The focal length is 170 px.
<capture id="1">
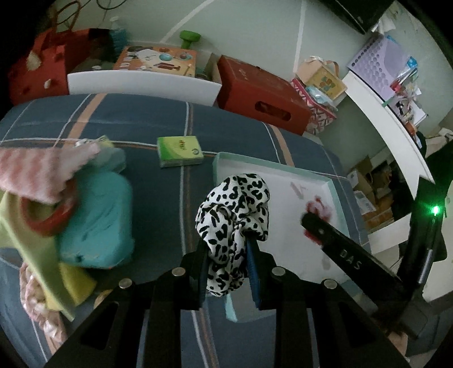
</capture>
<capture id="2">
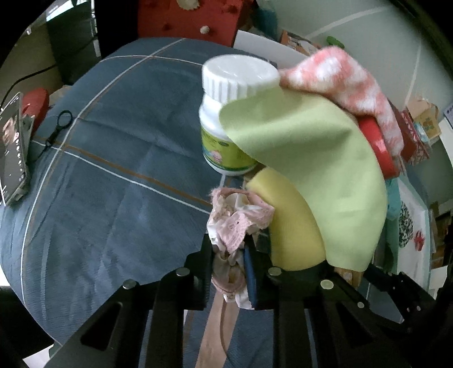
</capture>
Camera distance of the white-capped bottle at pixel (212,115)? About 108 millimetres
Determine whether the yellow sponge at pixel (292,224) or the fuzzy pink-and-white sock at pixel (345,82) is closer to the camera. The fuzzy pink-and-white sock
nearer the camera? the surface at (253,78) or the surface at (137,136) The surface at (253,78)
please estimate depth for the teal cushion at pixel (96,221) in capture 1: About 105 millimetres
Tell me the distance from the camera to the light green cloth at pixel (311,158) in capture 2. About 95 millimetres
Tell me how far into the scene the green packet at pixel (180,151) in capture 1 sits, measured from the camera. About 243 millimetres
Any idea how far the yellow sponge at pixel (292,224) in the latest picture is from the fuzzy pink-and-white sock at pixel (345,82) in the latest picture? About 113 millimetres
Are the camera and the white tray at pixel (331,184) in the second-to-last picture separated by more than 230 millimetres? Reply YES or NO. YES
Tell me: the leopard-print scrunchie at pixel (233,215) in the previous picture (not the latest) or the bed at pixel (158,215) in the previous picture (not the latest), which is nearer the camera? The leopard-print scrunchie
